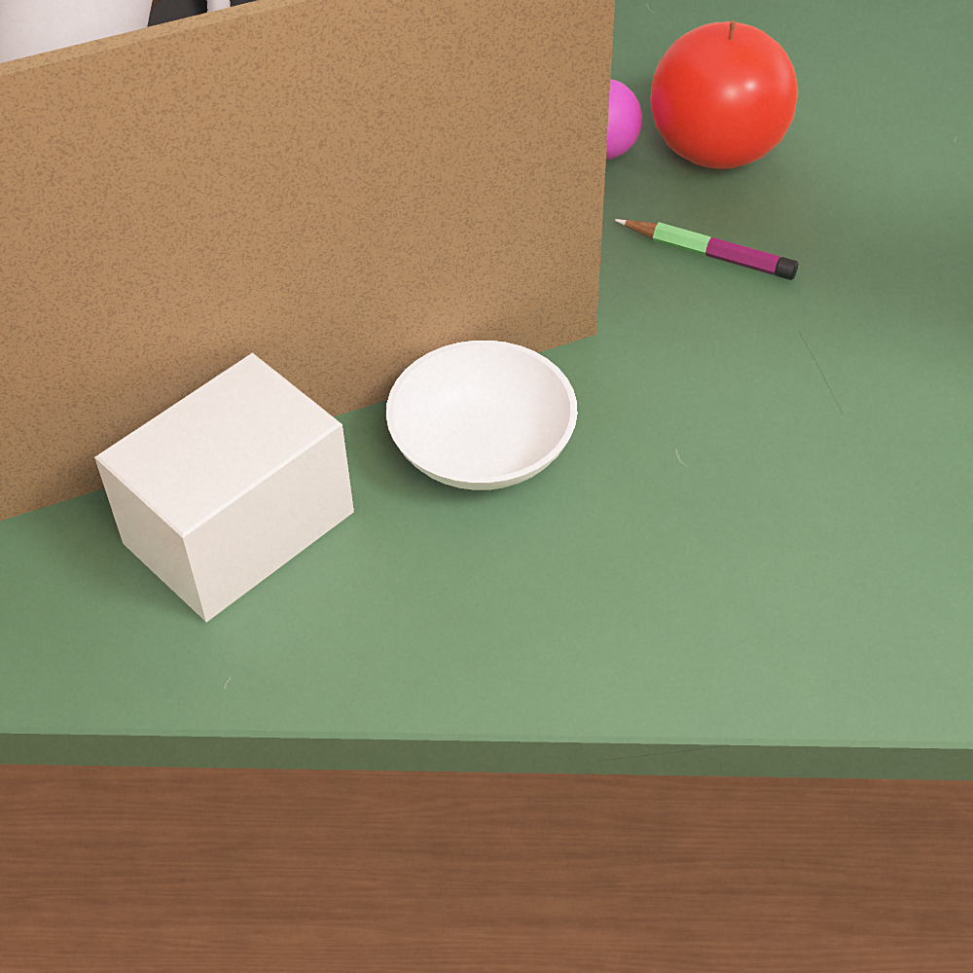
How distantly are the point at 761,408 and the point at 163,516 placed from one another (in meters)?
0.284

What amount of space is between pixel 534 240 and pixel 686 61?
0.543 feet

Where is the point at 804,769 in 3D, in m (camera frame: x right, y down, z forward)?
(0.129, 0.115, 0.626)

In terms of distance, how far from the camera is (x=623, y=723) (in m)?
0.617

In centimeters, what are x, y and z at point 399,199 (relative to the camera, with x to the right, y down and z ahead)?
(-3.6, -11.9, 64.1)

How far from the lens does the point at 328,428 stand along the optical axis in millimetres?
637

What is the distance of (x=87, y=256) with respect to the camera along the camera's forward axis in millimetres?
599

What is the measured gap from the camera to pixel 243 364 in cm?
66.1

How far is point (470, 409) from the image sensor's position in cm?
71.9

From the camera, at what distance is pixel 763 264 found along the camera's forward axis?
0.774m

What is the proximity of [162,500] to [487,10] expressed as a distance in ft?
0.753

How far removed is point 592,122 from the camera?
65.1cm

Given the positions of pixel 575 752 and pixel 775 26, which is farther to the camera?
pixel 775 26

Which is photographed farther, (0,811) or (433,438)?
(0,811)

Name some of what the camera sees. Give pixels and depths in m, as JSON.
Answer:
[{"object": "block", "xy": [228, 485], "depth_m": 0.619}]

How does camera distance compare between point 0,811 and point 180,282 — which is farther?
point 0,811

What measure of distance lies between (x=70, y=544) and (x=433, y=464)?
0.164 metres

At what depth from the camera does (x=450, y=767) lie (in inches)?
24.91
